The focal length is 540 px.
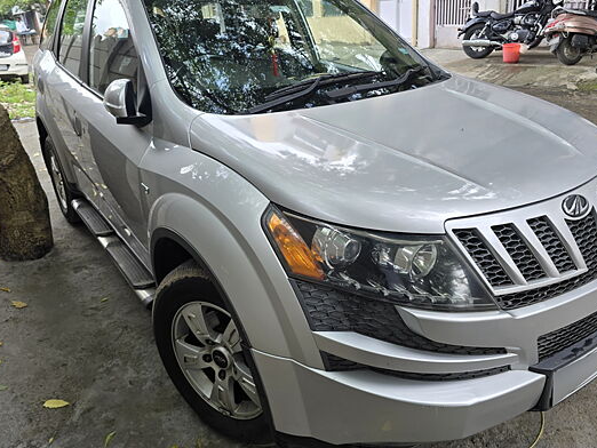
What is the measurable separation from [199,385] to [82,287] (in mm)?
1676

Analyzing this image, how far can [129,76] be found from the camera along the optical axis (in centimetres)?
257

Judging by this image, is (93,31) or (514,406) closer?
(514,406)

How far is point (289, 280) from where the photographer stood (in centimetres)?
163

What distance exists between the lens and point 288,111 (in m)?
2.25

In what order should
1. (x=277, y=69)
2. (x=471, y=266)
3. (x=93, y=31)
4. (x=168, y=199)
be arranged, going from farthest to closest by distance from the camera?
(x=93, y=31), (x=277, y=69), (x=168, y=199), (x=471, y=266)

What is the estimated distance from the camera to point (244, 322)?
1.77 m

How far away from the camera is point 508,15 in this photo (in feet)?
33.2

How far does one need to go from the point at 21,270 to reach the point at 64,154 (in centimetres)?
89

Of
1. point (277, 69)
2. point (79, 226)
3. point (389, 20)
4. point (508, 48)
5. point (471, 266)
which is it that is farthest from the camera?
point (389, 20)

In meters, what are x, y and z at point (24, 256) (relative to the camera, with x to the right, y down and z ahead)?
(-2.02, 0.24, 3.97)

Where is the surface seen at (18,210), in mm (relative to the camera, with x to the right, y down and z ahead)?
(-2020, -95, 3872)

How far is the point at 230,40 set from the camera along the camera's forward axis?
2599 millimetres

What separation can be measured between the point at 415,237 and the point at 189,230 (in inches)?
33.3

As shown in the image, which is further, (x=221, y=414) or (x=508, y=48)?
(x=508, y=48)

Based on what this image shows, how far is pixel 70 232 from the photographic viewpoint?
4445 mm

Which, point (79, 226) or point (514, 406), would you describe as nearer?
point (514, 406)

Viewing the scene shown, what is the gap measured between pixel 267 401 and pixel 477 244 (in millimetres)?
848

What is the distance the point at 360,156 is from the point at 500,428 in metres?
1.33

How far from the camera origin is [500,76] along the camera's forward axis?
9248mm

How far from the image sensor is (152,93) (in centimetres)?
234

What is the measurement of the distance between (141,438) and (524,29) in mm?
10054

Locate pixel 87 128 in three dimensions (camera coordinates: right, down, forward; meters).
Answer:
(-1.23, -0.55, 3.11)
